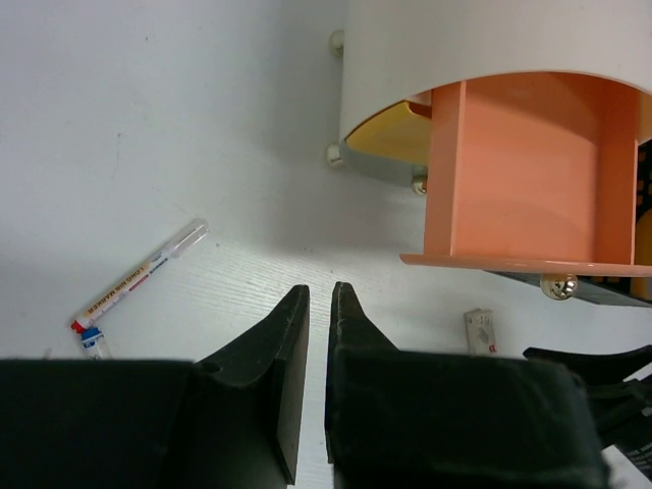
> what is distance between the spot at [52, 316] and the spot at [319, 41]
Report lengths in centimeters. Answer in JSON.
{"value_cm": 36.3}
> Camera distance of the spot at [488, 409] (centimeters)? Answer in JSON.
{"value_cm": 3.6}
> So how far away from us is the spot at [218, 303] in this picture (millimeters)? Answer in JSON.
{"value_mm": 361}
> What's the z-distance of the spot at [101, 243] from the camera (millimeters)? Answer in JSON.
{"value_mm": 323}
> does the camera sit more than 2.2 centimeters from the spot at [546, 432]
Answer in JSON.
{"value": true}
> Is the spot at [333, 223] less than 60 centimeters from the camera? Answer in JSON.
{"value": true}
